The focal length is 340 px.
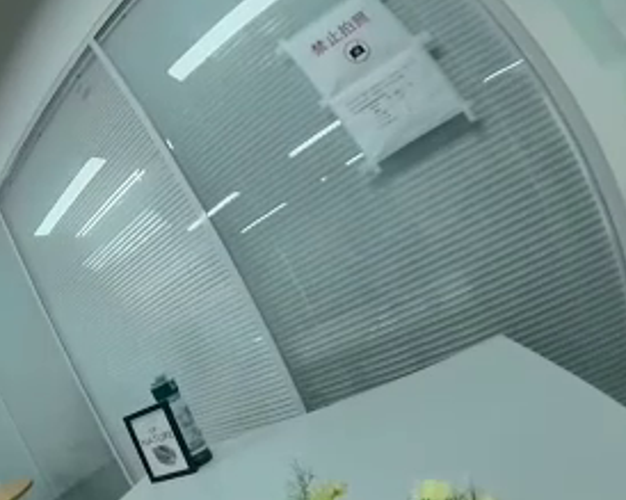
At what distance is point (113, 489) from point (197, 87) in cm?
204.5

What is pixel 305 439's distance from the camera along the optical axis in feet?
2.25

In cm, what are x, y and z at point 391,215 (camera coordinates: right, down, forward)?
(22.3, -9.9, 107.7)

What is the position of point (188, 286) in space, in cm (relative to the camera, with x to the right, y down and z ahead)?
(-44.6, 12.2, 122.5)

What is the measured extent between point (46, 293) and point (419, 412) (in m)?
1.77

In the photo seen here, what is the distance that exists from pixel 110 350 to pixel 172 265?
0.56 m

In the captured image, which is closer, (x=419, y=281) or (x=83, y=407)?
(x=419, y=281)

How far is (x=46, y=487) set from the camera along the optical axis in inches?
61.91

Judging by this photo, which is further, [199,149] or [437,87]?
[199,149]

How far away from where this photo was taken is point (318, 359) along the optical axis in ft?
3.71

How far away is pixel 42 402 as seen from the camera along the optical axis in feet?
4.95

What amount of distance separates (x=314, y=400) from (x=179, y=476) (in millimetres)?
554

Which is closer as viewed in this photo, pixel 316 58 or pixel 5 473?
pixel 316 58

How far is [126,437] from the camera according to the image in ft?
4.40

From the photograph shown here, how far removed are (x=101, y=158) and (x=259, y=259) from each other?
0.83m

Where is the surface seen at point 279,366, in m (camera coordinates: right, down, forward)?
(-0.097, 0.388, 1.150)

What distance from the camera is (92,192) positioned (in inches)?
52.41

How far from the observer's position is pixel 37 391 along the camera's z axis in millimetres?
1513

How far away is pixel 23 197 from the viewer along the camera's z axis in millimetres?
1459

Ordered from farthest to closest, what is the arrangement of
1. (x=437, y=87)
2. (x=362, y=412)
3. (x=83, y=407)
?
1. (x=83, y=407)
2. (x=437, y=87)
3. (x=362, y=412)

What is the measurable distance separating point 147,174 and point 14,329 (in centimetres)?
141.3

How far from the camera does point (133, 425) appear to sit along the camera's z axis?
2.385ft

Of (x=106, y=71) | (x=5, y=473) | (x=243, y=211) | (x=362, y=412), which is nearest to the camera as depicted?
(x=362, y=412)
